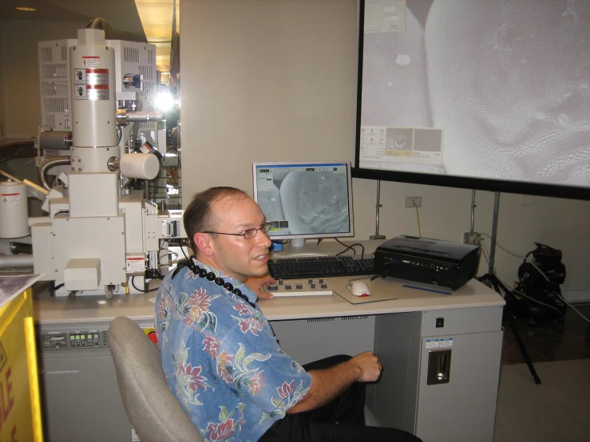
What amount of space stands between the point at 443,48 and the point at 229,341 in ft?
6.46

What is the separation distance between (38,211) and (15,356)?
418 cm

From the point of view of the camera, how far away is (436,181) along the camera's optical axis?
2.53m

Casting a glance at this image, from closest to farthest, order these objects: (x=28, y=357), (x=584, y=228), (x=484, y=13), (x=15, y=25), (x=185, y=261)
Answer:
(x=28, y=357) < (x=185, y=261) < (x=484, y=13) < (x=584, y=228) < (x=15, y=25)

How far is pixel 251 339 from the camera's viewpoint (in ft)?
3.76

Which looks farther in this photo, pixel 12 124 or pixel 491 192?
pixel 12 124

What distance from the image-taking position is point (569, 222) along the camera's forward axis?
3547 millimetres

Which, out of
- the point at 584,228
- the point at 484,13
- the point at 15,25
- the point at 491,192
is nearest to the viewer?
the point at 484,13

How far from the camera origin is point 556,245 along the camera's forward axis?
355 cm

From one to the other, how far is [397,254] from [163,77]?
58.9 inches

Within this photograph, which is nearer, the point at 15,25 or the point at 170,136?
the point at 170,136

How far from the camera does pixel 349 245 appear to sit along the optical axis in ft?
8.48

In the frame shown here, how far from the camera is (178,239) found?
213 cm

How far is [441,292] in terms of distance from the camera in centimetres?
197

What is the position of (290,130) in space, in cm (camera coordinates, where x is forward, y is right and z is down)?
(268, -3, -51)

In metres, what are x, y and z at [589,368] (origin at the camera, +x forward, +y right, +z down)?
(2.85, 1.76, 0.88)

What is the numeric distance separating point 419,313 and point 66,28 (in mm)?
5406

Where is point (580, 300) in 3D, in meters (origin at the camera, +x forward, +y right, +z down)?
(3.70, 2.22, 0.62)

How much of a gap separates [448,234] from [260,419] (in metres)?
2.07

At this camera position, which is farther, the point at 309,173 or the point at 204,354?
the point at 309,173

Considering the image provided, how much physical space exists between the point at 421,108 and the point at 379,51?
1.27ft

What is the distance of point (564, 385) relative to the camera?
105 inches

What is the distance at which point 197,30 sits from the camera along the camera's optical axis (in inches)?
98.4
